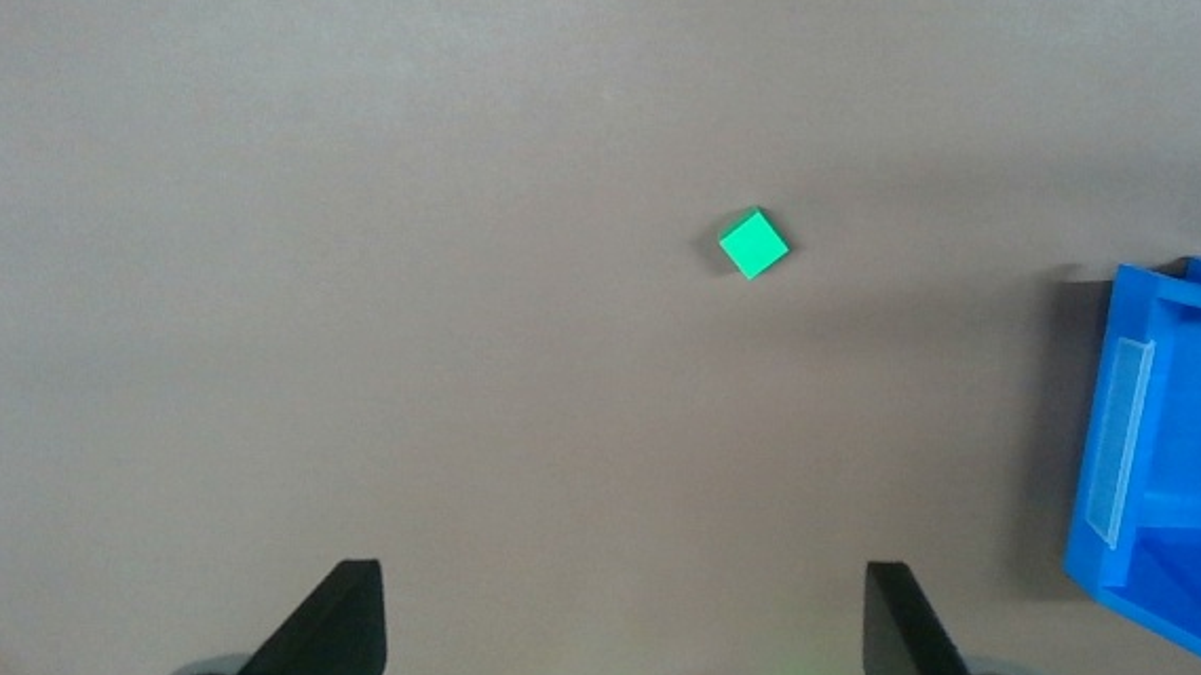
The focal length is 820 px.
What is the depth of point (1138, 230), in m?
0.590
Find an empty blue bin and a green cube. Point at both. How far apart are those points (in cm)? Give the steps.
Empty blue bin: pixel (1178, 467), depth ≈ 63.0 cm
Green cube: pixel (754, 243), depth ≈ 56.5 cm
Offset in the image plane ≈ 37.6 cm
Depth offset = 63.0 − 56.5 = 6.5 cm
Straight-line distance = √(offset in the image plane² + depth offset²) = √(37.6² + 6.5²) = 38.2 cm
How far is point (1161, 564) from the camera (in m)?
0.607
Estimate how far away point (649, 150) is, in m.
0.585
